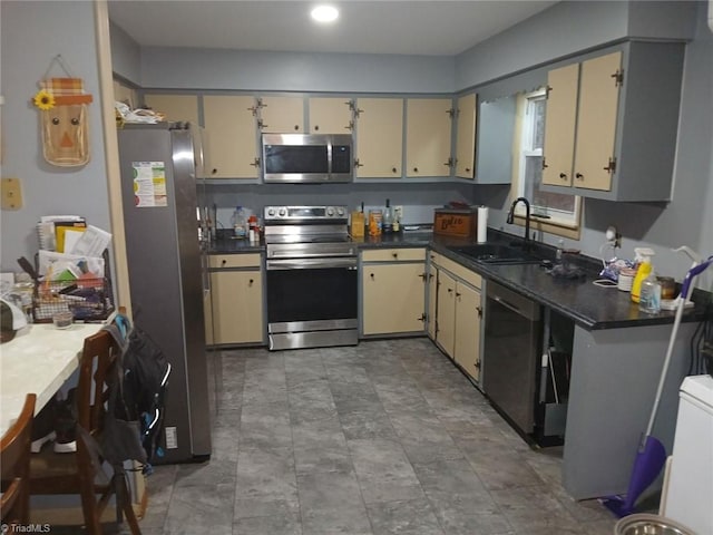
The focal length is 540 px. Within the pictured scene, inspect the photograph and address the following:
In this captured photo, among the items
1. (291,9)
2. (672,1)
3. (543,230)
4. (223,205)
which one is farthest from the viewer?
(223,205)

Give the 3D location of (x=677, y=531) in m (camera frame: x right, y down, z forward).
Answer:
(1.24, 1.01, 2.09)

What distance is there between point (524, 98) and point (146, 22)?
2.77 meters

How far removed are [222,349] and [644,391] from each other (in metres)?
3.16

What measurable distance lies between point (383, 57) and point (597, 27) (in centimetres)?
220

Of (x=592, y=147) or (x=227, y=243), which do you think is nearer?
(x=592, y=147)

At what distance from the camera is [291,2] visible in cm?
313

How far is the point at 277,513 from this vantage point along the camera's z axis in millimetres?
2463

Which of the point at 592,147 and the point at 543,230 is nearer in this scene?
the point at 592,147

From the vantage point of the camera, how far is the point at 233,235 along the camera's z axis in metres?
4.87

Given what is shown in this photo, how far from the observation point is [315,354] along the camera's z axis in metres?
4.43

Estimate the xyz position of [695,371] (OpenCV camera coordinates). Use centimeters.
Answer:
(159, 49, 254)

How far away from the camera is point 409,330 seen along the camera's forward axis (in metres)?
4.73

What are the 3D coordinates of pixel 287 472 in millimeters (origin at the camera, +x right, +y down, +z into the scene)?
(-353, 1052, 2791)

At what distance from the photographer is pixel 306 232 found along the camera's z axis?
4848mm

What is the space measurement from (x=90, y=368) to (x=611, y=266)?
2.66 metres

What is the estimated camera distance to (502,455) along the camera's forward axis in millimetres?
2941

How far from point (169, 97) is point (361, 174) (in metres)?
1.71

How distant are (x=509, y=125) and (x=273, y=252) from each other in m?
2.16

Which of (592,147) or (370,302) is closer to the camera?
(592,147)

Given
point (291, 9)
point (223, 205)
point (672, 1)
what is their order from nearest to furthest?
point (672, 1), point (291, 9), point (223, 205)

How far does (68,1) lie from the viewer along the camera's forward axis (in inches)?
80.3

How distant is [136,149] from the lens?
2504mm
